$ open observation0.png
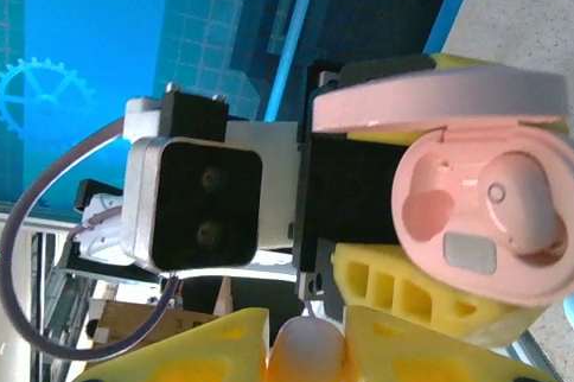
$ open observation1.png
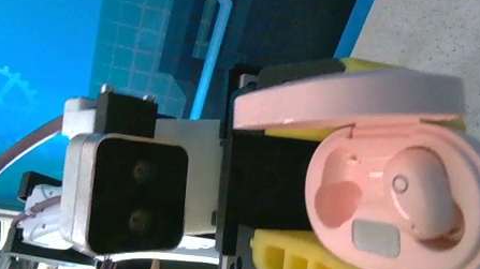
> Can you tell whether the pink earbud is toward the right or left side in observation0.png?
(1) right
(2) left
1
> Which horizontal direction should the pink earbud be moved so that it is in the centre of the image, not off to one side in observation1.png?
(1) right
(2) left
2
